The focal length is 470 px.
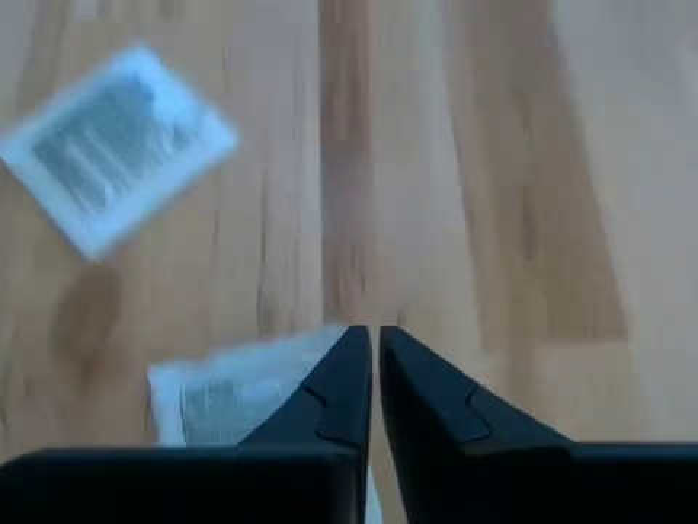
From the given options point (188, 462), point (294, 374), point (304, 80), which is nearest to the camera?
point (188, 462)

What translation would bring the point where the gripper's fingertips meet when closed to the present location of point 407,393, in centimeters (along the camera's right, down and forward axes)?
(0.3, 0.2, -3.2)

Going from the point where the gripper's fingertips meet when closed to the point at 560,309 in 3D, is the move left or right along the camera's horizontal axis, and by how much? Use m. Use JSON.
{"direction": "right", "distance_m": 0.055}

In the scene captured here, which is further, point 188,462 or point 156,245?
point 156,245

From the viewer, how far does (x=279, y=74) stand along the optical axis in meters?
0.158

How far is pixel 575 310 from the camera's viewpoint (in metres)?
0.140

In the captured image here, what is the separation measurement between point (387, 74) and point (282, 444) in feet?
0.448

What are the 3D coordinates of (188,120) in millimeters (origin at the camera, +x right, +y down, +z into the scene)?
(-52, -45, 149)

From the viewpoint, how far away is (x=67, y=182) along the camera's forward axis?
0.455 ft

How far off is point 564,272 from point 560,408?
0.040m

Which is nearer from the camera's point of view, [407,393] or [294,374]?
[407,393]

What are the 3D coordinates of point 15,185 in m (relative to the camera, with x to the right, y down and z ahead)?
(-0.101, -0.023, 0.138)

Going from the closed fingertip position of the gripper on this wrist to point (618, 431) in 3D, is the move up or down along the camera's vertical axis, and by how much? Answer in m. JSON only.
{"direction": "down", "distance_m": 0.027}

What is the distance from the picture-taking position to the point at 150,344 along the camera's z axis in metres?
0.126

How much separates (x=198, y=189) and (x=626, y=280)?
132 millimetres

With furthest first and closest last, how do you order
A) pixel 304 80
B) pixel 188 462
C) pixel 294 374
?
pixel 304 80, pixel 294 374, pixel 188 462

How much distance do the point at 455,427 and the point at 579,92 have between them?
0.481ft

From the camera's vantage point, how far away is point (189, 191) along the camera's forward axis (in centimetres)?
14.1

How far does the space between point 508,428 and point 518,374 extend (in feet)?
0.251

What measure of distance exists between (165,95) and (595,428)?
0.534 ft

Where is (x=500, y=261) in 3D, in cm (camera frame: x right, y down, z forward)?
(4.5, 0.0, 14.3)

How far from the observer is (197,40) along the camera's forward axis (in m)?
0.160

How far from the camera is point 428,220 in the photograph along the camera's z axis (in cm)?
14.6

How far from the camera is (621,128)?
0.161 m

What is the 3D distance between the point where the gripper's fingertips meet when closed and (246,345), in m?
0.039

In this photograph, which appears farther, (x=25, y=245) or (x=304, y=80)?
(x=304, y=80)

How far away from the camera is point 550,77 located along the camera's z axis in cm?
16.7
